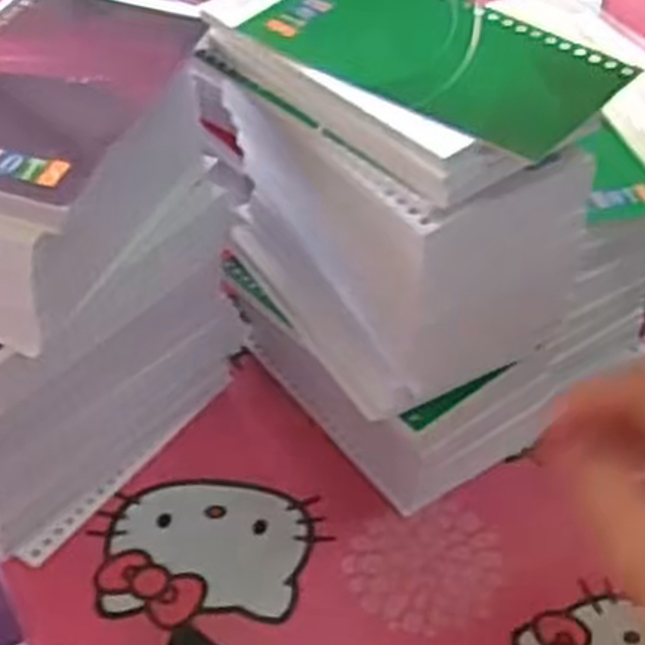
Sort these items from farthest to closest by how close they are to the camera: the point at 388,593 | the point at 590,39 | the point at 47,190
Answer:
the point at 590,39, the point at 388,593, the point at 47,190

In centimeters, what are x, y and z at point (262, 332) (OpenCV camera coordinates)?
(-3.0, 0.5, 54.2)

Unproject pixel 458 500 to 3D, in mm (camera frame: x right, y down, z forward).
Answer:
(60, 78, 484)

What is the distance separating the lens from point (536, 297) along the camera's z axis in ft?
1.441

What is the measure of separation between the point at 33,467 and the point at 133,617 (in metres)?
0.071

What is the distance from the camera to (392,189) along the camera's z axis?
36.9cm

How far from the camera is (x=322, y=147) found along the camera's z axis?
0.393m

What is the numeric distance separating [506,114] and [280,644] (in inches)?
8.64

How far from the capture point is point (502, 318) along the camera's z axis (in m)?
0.437

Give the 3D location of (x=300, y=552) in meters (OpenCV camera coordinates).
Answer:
(-0.009, 0.096, 0.460)

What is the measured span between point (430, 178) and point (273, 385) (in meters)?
0.200

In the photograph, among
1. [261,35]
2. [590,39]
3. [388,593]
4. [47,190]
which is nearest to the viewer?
[47,190]

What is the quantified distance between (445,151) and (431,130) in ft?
0.039

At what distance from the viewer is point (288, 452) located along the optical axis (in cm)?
49.7

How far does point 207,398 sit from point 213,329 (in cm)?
3.8

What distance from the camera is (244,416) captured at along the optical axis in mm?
510

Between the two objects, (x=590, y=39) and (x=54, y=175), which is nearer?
(x=54, y=175)

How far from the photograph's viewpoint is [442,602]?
44.9 centimetres

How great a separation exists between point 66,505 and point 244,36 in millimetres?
209

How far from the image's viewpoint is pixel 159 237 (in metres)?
0.426

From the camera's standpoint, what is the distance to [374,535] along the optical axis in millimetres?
469

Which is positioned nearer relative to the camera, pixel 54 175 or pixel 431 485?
pixel 54 175
